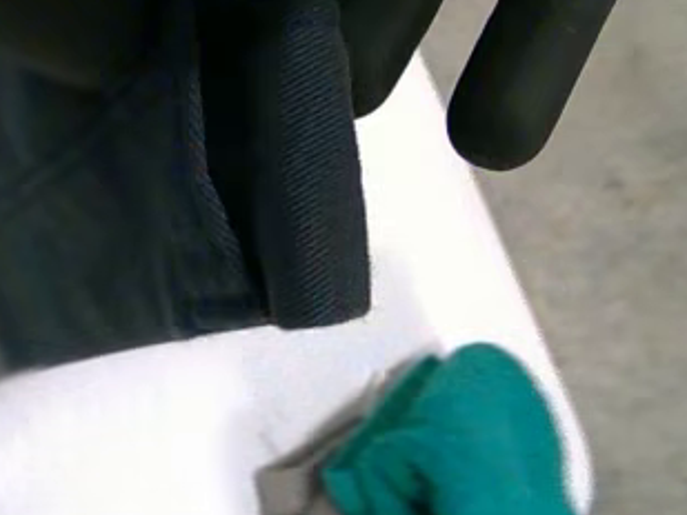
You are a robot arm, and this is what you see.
What's the camera's distance to pixel (x=401, y=178) (cm)? Number only.
=> 65.5
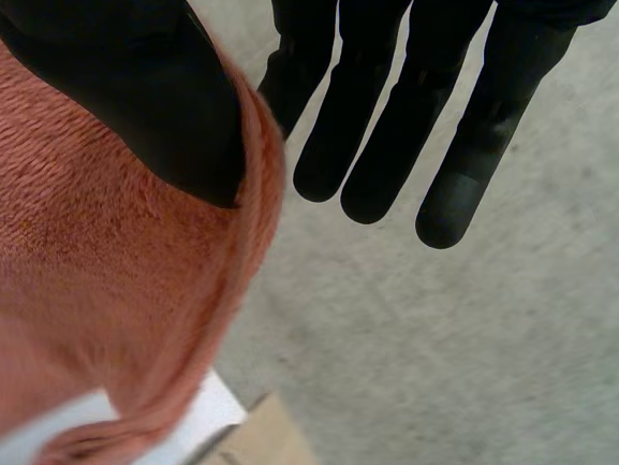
What's the camera's distance to pixel (x=566, y=251) (cm)? Number only.
=> 61.5
